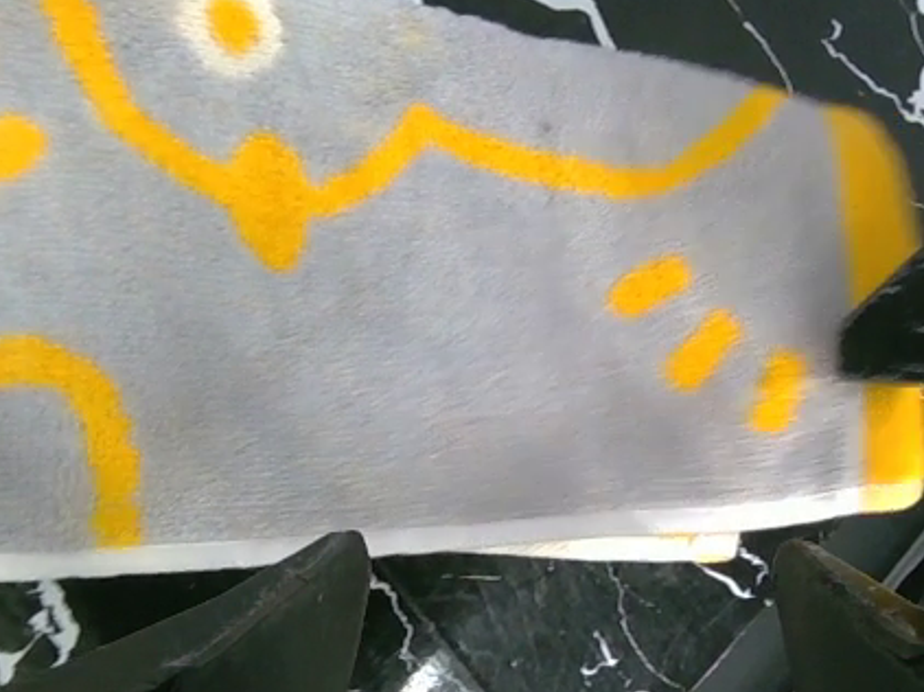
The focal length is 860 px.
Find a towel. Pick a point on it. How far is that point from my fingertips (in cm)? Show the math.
Where the fingertips would meet: pixel (570, 568), depth ≈ 14.9 cm
Towel: pixel (268, 257), depth ≈ 17.4 cm
Forward = object depth − fingertip depth = 17.4 − 14.9 = 2.5 cm
Right of the fingertips ≈ -6.2 cm
Down from the fingertips ≈ -6.0 cm
Total distance = √(forward² + right² + down²) = √(2.5² + (-6.2)² + (-6.0)²) = 9.0 cm
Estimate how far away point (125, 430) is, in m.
0.16
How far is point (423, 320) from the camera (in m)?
0.19
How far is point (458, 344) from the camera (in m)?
0.19
